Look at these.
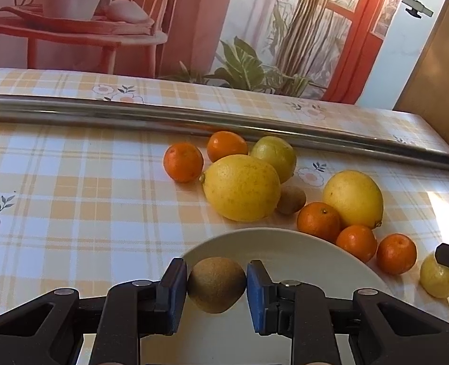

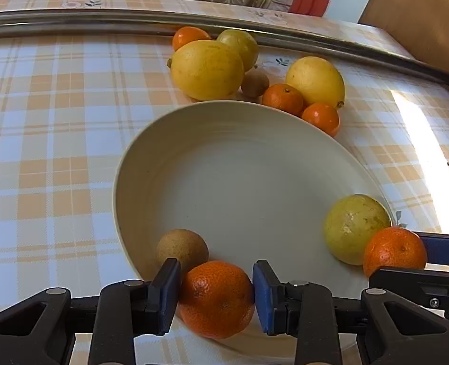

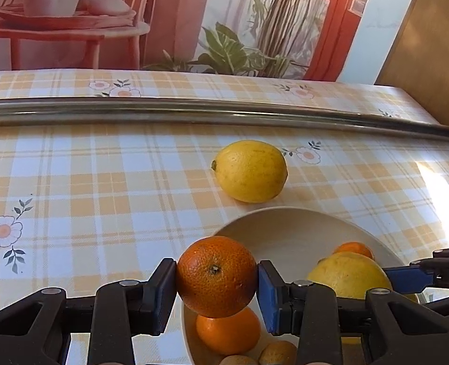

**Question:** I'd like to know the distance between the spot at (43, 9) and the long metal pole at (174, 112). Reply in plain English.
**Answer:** Roughly 19.2 in.

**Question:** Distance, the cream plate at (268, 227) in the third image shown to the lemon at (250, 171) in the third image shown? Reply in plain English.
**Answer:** They're about 1.9 in apart.

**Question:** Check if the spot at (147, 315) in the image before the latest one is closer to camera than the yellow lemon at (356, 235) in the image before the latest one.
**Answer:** Yes

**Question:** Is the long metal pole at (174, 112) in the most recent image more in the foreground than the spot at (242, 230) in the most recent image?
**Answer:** No

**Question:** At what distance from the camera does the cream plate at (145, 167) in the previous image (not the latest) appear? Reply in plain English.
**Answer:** 8.8 in, roughly.

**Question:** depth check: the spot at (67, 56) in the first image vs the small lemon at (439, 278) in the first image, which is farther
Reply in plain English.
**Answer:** The spot at (67, 56) in the first image is farther.

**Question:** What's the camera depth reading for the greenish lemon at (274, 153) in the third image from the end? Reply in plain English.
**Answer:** Somewhere near 12.8 in.

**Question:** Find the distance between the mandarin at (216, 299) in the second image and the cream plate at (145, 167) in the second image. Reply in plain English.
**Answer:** 4.4 in

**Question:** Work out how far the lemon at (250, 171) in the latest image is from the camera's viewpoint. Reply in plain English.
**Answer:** Estimated at 11.4 in.

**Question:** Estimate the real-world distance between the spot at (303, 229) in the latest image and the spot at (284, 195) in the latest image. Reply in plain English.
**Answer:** That's roughly 2.3 in.

